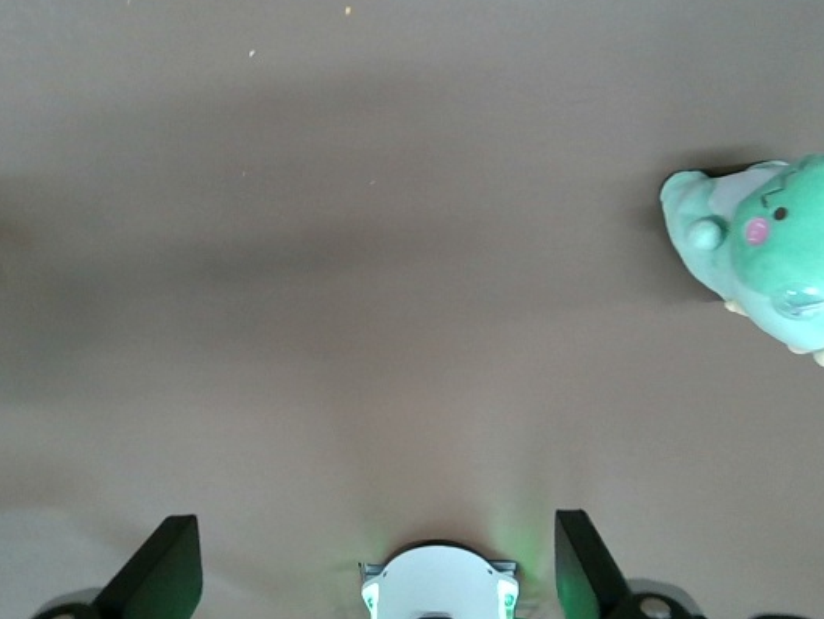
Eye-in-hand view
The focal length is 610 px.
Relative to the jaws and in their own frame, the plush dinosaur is 23.9 cm right, 7.1 cm up and 19.3 cm forward.
